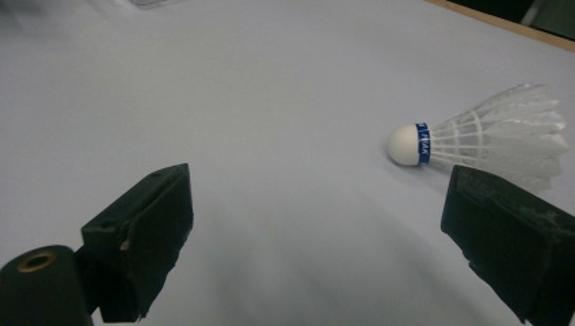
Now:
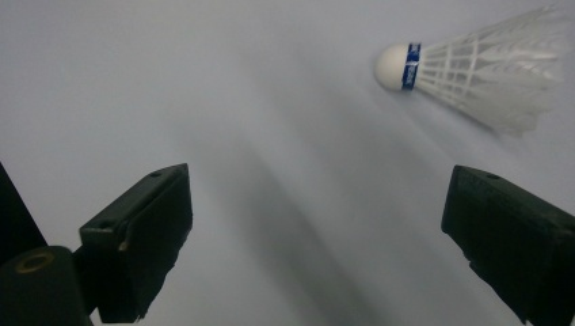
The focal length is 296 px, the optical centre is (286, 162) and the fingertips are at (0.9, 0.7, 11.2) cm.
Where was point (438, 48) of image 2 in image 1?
[443, 125]
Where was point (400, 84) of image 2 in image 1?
[417, 157]
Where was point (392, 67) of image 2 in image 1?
[405, 144]
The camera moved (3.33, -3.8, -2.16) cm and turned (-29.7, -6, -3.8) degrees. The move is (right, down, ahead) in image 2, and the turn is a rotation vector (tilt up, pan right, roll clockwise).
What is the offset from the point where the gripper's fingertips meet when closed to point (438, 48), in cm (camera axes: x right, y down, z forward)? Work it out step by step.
Match in image 1: (443, 125)
Lens distortion: small
Corrected for the turn = (443, 125) rotated by (29.7, 6, 3.8) degrees = (539, -54)
Shift in y = -54 - 48 = -102 px
Pixels from centre = -54 - 162 = -216 px
Depth = (focal length × move down - pixels from centre × move ahead) / shift = (296 × (-3.8) - (-216) × (-2.16)) / (-102) = (-1124.8 - 466.56) / (-102) = -1591.36 / (-102) = 15.6 cm
Right of the camera = (x - centre x) × depth / focal length = (438 - 286) × 15.6 / 296 = 8.0 cm
Down from the camera = (y - centre y) × depth / focal length = (48 - 162) × 15.6 / 296 = -6.0 cm
From the fingertips = (right, down, depth) - fingertips = (8.0, -6.0, 15.6) - (0.9, 0.7, 11.2) = (7.1, -6.7, 4.4) cm
Between the fingers? no
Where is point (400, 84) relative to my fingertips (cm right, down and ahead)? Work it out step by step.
Match in image 1: (417, 157)
Lens distortion: small
Corrected for the turn = (417, 157) rotated by (29.7, 6, 3.8) degrees = (487, -6)
Shift in y = -6 - 84 = -90 px
Pixels from centre = -6 - 162 = -168 px
Depth = (focal length × move down - pixels from centre × move ahead) / shift = (296 × (-3.8) - (-168) × (-2.16)) / (-90) = (-1124.8 - 362.88) / (-90) = -1487.68 / (-90) = 16.5 cm
Right of the camera = (x - centre x) × depth / focal length = (400 - 286) × 16.5 / 296 = 6.4 cm
Down from the camera = (y - centre y) × depth / focal length = (84 - 162) × 16.5 / 296 = -4.3 cm
From the fingertips = (right, down, depth) - fingertips = (6.4, -4.3, 16.5) - (0.9, 0.7, 11.2) = (5.5, -5.0, 5.3) cm
Between the fingers? no
